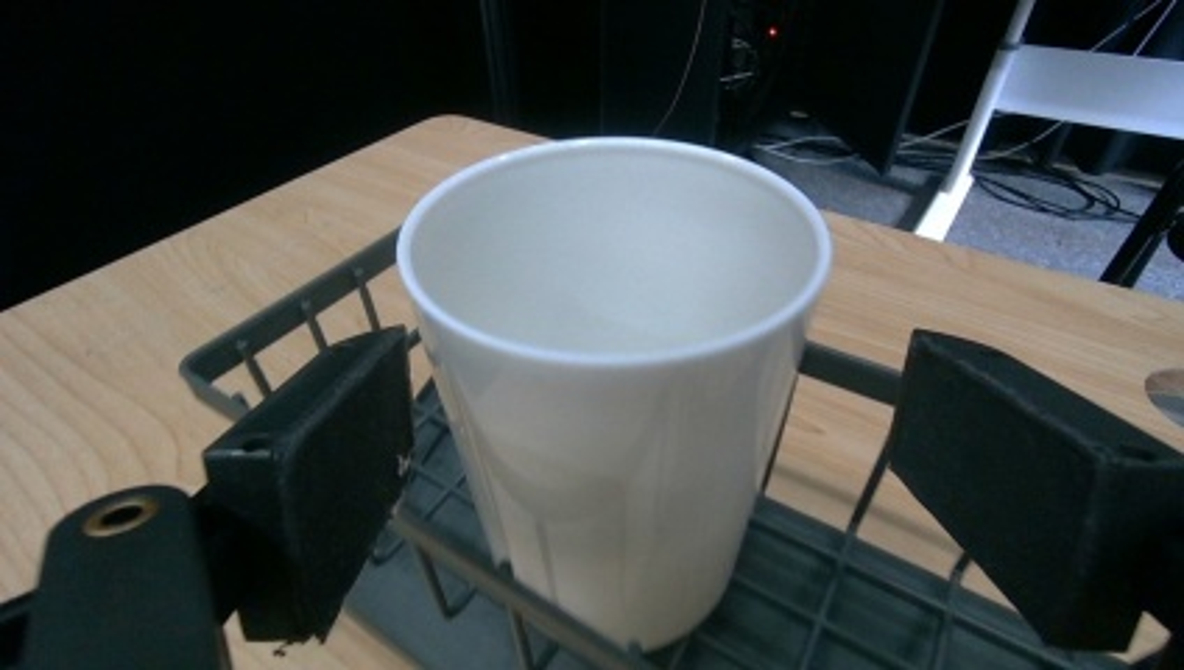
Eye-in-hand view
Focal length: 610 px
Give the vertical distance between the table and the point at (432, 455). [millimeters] 30 millimetres
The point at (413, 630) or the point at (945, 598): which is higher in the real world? The point at (945, 598)
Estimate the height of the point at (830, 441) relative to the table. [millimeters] 0 millimetres
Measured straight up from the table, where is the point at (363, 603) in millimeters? 16 millimetres
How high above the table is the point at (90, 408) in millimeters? 0 millimetres
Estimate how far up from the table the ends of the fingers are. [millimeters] 125 millimetres
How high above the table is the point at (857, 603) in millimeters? 37 millimetres
